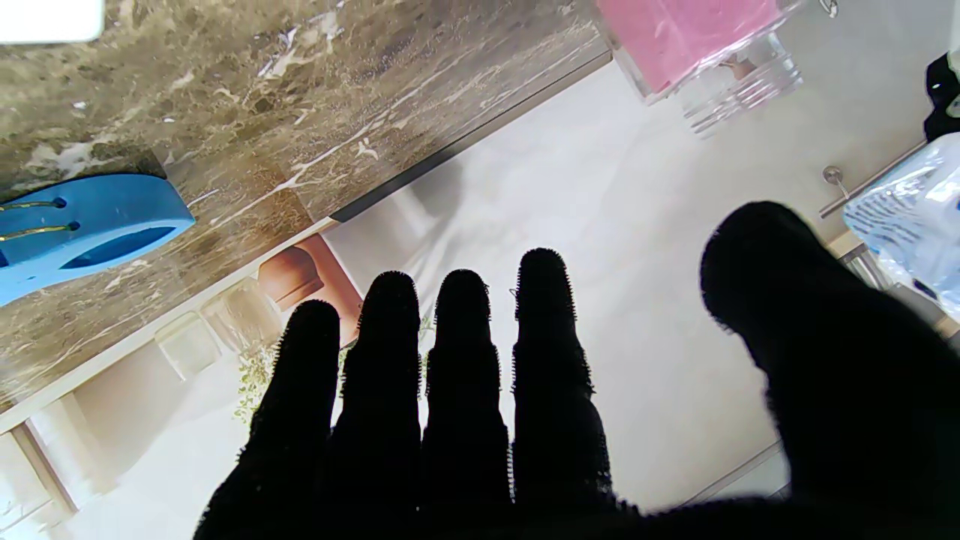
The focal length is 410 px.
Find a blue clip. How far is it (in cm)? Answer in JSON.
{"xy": [78, 227], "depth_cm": 17.2}
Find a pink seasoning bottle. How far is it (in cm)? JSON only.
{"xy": [698, 49], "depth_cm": 17.5}
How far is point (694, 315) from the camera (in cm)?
63.2
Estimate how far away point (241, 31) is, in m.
0.16
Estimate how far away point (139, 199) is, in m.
0.19
